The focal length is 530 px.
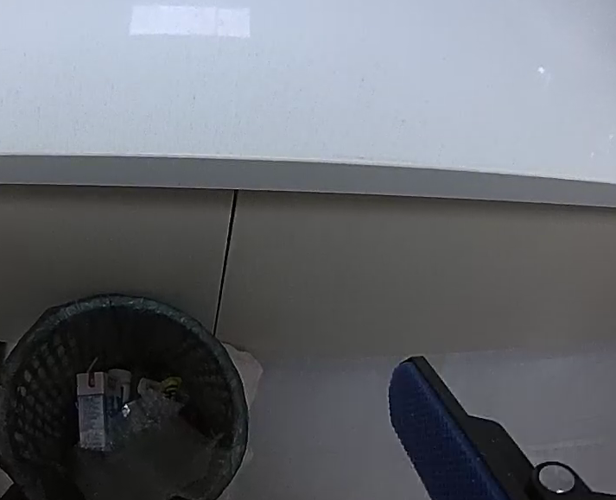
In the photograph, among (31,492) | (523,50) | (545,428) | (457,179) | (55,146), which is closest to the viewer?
(55,146)

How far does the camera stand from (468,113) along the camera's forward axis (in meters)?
0.421

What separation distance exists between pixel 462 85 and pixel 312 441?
0.888 meters

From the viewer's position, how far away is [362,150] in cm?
38.7

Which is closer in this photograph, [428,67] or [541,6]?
[428,67]

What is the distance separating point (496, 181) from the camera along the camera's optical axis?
40.5 centimetres

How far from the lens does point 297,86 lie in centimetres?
39.5

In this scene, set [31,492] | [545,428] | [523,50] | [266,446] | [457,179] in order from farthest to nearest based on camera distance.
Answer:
[545,428] > [266,446] > [31,492] > [523,50] > [457,179]

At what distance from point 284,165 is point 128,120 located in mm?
117

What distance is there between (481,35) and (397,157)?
0.179 meters

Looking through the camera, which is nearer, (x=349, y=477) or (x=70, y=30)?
(x=70, y=30)

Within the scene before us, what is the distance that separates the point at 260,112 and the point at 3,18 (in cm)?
24.0

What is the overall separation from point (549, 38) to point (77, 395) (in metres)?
0.781

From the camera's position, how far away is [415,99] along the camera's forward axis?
41.4 cm

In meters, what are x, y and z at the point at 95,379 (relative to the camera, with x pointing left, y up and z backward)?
(0.310, -0.199, -0.736)

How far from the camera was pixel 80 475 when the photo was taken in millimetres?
703

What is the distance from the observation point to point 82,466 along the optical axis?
0.715 m

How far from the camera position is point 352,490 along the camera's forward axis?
3.615 feet

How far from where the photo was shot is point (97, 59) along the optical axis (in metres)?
0.370

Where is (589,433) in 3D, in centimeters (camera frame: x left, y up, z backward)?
(-79.1, -48.9, -124.6)

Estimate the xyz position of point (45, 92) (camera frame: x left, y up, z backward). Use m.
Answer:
(0.194, 0.119, -0.352)

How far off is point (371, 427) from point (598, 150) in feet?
2.833
